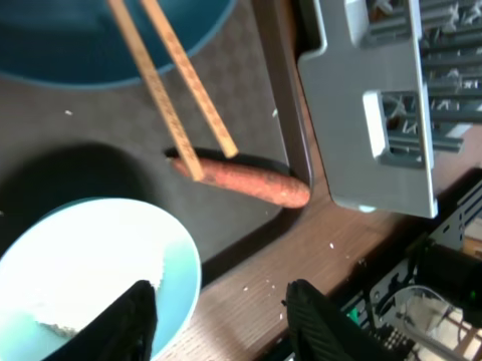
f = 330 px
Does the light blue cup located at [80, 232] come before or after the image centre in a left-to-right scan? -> Before.
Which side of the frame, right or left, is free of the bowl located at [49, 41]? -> Right.
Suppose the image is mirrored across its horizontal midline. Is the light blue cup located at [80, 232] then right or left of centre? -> Left.
